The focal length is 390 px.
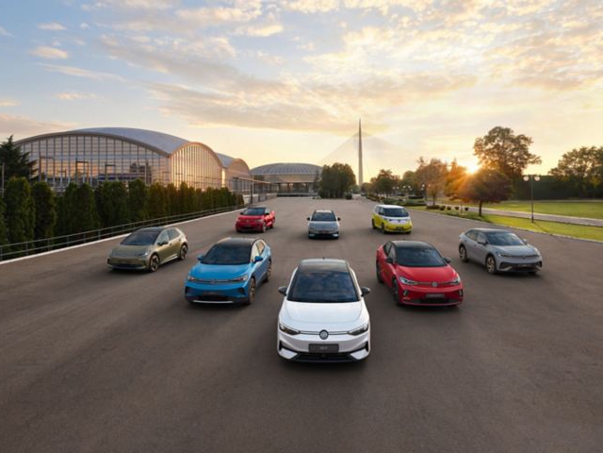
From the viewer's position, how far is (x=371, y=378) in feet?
21.1

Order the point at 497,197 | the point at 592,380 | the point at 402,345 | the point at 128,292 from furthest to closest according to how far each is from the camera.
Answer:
the point at 497,197 → the point at 128,292 → the point at 402,345 → the point at 592,380

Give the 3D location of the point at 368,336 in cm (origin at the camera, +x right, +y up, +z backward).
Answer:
(121, -196, -689)

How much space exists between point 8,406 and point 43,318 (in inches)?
179

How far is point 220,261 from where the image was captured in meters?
11.5

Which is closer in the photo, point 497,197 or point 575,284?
point 575,284

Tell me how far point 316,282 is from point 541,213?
49.5m

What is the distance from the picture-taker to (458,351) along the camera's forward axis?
751 cm

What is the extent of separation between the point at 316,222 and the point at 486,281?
1227 centimetres

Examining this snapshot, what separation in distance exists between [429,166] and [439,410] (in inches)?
2855

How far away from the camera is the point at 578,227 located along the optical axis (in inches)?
1199

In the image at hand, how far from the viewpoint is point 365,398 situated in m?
5.82

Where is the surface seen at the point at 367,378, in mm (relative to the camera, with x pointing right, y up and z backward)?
(1118, -2543, -6449)

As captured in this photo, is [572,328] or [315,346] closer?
[315,346]

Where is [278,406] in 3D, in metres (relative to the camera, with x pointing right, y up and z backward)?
(-0.32, -2.59, -5.64)

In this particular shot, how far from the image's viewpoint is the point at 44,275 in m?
14.9

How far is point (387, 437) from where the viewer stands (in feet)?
16.0

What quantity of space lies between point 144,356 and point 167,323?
6.12 feet

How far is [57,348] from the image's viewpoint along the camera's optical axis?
7993 millimetres

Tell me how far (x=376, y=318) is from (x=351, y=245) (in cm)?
1197

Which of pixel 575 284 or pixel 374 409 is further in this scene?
pixel 575 284

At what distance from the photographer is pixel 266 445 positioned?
4765 millimetres

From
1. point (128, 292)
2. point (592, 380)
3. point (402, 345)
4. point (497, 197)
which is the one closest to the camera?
point (592, 380)
